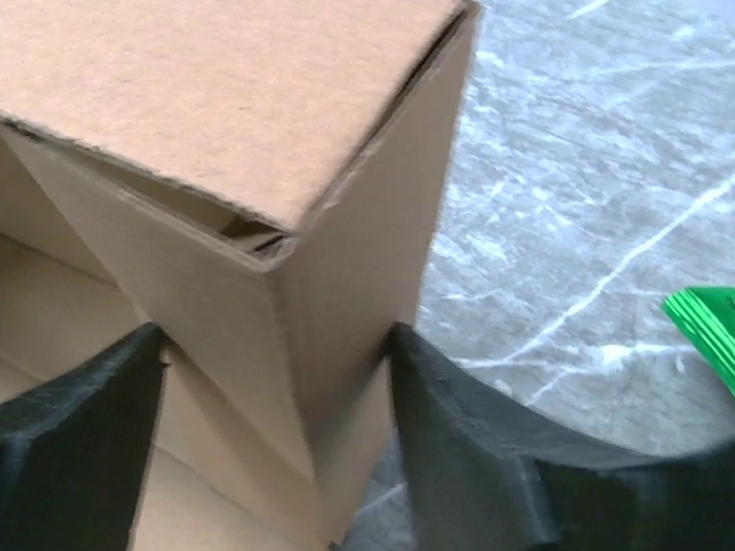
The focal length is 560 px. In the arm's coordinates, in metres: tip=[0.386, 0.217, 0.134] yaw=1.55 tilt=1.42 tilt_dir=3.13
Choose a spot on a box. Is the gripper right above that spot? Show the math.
Box: pixel (116, 133)
Spot straight below the gripper: (273, 337)
Offset right in the image ≈ -0.017 m
Offset up in the image ≈ 0.002 m
Image right, in the arm's axes = (cos(yaw), sin(yaw)) = (cos(1.55), sin(1.55)) = (0.021, 1.000)
Image up, in the arm's axes = (-sin(yaw), cos(yaw)) = (-1.000, 0.021)
Move = offset right · image right + offset up · image up = -0.017 · (0.021, 1.000) + 0.002 · (-1.000, 0.021) = (-0.002, -0.017) m
Target = tip + move = (0.386, 0.217) + (-0.002, -0.017) = (0.384, 0.200) m
Distance to move = √((-0.002)² + (-0.017)²) = 0.017 m
Lined up (within 0.02 m)? 0.017 < 0.02, so yes
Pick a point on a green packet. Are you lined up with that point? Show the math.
Green packet: pixel (704, 312)
Spot straight below the gripper: (273, 337)
Offset right in the image ≈ 0.167 m
Offset up in the image ≈ 0.040 m
Image right, in the arm's axes = (cos(yaw), sin(yaw)) = (cos(1.55), sin(1.55)) = (0.021, 1.000)
Image up, in the arm's axes = (-sin(yaw), cos(yaw)) = (-1.000, 0.021)
Move = offset right · image right + offset up · image up = 0.167 · (0.021, 1.000) + 0.040 · (-1.000, 0.021) = (-0.036, 0.168) m
Target = tip + move = (0.386, 0.217) + (-0.036, 0.168) = (0.350, 0.385) m
Distance to move = √((-0.036)² + 0.168²) = 0.172 m
Lined up (within 0.02 m)? 0.172 ≥ 0.02, so no
